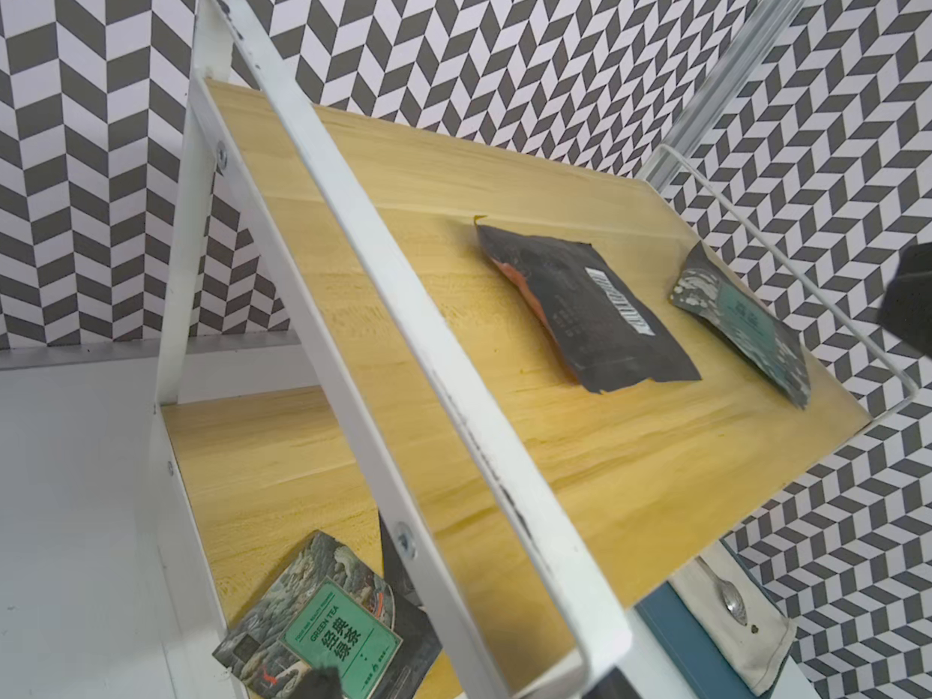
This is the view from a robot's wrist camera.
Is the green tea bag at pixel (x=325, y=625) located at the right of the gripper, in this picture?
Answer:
nope
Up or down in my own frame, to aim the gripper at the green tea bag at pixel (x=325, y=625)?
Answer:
down
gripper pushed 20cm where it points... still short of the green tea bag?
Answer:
nope
